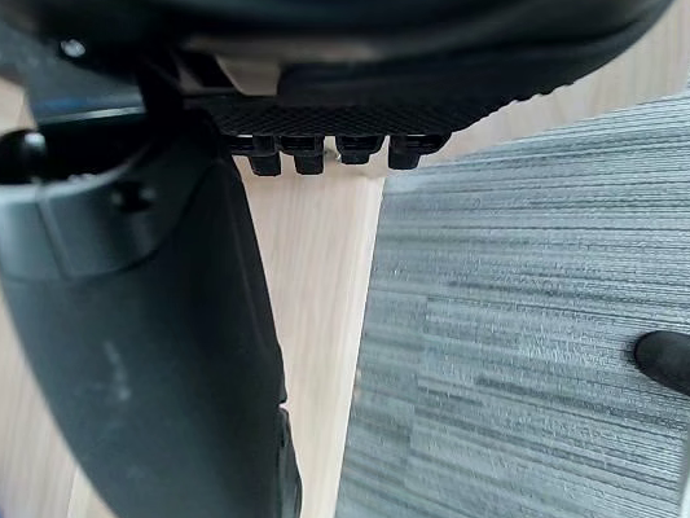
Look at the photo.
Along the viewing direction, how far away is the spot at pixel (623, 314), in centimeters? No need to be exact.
approx. 52 centimeters
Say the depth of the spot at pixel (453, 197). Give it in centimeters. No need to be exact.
approx. 67 centimeters
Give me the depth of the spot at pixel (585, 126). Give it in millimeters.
approx. 582 millimeters
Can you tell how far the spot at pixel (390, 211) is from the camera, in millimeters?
approx. 732 millimeters
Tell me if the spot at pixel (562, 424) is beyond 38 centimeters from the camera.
yep
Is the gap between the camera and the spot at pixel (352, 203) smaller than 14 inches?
nope
